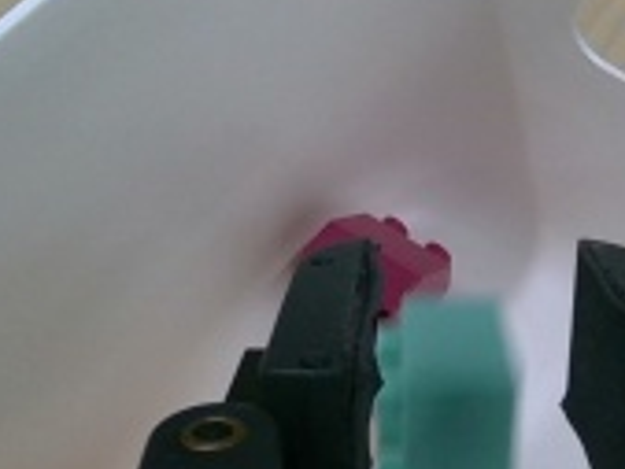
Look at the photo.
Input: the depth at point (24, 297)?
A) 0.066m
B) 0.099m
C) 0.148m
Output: C
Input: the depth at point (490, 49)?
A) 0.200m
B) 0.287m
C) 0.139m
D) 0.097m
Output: A
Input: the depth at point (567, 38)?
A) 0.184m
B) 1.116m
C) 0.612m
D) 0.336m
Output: A
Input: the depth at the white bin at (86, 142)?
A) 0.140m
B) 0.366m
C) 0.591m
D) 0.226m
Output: A
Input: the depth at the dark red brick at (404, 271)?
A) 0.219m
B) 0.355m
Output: A
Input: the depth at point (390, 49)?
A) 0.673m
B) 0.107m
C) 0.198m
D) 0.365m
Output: C
